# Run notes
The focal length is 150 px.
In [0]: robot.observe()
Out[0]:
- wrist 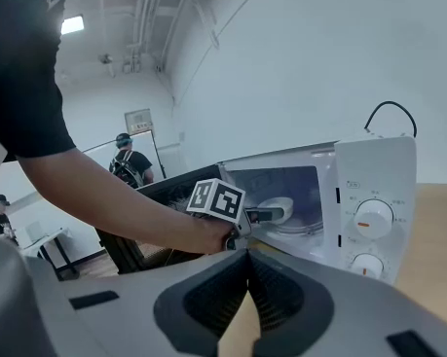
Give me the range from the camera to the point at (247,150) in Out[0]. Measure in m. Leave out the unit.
1.175

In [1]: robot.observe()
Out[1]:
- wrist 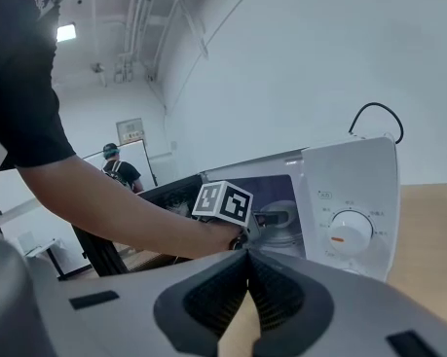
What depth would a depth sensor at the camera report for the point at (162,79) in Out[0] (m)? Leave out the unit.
2.377

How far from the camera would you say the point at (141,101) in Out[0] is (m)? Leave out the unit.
2.281

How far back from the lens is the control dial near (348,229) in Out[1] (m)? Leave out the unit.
0.088

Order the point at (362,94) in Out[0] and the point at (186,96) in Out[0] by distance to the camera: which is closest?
point at (362,94) in Out[0]

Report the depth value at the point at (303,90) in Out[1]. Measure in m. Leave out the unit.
0.580

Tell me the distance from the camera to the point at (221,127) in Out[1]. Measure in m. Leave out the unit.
1.244

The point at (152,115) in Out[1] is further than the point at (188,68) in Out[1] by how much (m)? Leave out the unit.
1.003

